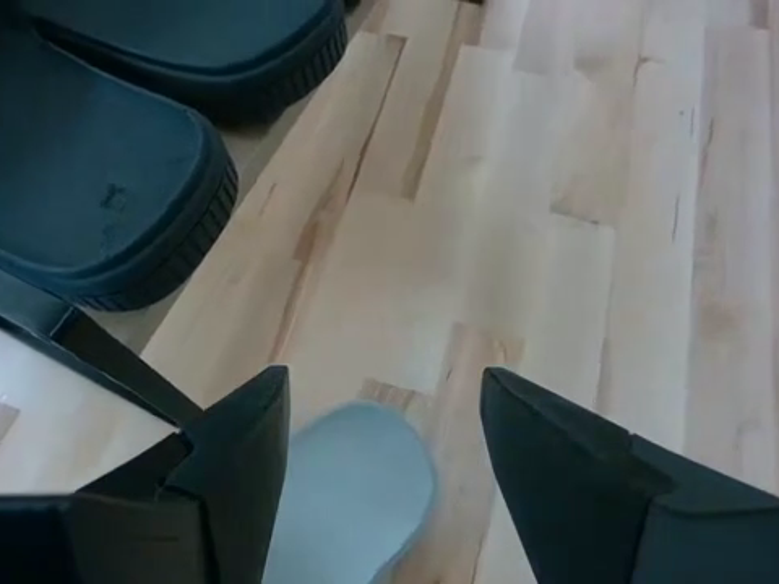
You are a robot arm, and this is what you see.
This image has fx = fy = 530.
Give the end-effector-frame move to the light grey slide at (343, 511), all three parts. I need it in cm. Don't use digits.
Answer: one centimetre left, thirteen centimetres down, eleven centimetres forward
